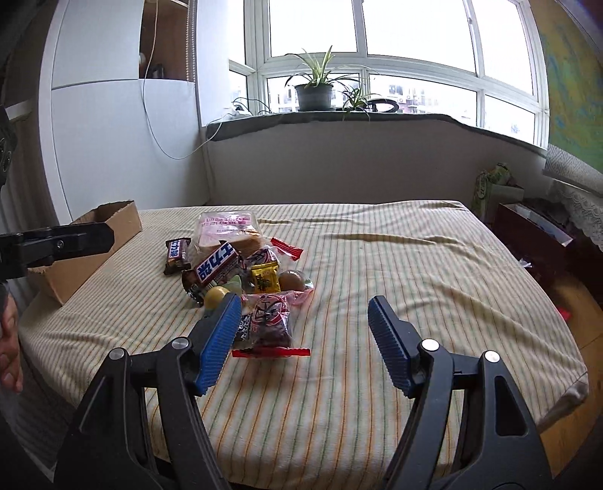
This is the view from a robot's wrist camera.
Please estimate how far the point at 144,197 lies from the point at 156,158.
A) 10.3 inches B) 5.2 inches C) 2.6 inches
B) 5.2 inches
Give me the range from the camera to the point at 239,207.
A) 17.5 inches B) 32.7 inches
A) 17.5 inches
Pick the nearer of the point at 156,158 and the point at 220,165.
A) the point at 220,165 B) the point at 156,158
B) the point at 156,158
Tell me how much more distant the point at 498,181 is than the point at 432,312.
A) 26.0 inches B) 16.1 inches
B) 16.1 inches
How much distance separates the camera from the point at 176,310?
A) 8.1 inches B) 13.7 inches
A) 8.1 inches
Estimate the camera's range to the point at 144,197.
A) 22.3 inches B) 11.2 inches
A) 22.3 inches
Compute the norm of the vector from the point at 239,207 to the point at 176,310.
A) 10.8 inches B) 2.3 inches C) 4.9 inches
A) 10.8 inches
